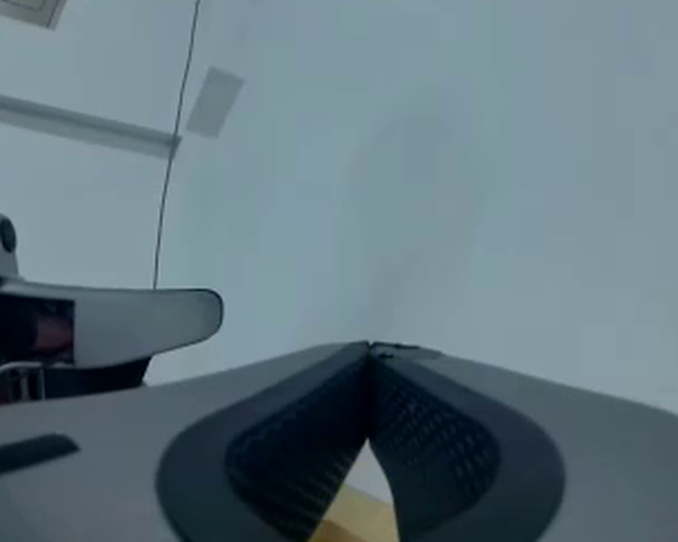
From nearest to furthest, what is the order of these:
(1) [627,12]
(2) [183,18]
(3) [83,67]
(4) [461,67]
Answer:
(1) [627,12] → (4) [461,67] → (3) [83,67] → (2) [183,18]

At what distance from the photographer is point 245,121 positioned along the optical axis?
76.6 cm

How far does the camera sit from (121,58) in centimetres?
66.0

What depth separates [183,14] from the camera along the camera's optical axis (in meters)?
0.740

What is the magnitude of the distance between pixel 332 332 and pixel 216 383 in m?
0.507

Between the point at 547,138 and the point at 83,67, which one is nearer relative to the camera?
the point at 547,138

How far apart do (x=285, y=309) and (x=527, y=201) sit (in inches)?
18.98

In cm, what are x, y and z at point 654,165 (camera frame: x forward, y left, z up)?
(25.0, -32.6, 8.8)

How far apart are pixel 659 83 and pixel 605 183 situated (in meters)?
0.129

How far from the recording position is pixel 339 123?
0.550 m

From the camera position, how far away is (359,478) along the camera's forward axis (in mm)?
567

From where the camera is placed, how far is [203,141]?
85.6 cm

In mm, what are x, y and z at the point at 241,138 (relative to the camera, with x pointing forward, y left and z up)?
(777, 251, 319)

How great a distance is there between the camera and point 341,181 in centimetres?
55.5

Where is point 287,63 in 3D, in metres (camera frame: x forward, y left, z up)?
(0.650, 0.124, 0.457)

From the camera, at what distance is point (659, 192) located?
0.252 meters

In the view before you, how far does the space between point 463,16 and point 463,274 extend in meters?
0.371

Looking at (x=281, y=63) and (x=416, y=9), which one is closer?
(x=416, y=9)

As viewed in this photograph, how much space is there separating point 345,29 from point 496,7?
11.99 inches

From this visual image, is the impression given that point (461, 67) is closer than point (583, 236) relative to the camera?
No

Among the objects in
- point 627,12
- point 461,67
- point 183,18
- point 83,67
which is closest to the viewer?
point 627,12

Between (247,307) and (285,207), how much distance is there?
0.828 feet

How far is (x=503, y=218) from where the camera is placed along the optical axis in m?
0.375
